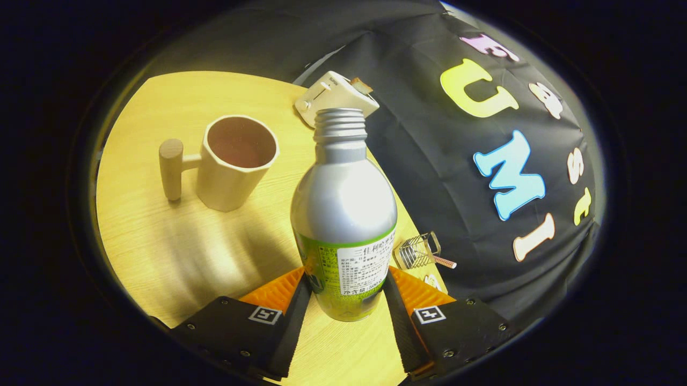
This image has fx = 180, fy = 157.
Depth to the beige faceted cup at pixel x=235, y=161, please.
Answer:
211 millimeters
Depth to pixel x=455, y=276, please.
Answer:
603 millimeters
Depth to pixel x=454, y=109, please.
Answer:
492 millimeters
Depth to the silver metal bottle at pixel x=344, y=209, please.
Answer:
77 millimeters
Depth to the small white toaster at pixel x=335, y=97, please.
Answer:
363 millimeters
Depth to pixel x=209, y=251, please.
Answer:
158 millimeters
